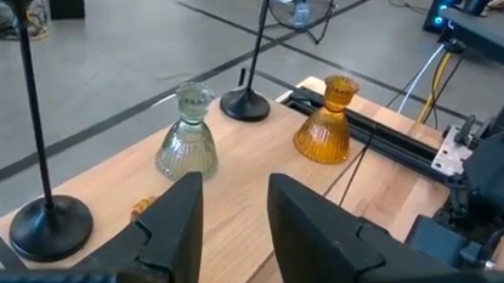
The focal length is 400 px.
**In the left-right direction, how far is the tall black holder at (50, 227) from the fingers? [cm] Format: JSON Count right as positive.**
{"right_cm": -13.5}

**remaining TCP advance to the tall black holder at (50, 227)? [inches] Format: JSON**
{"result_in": 6.9}

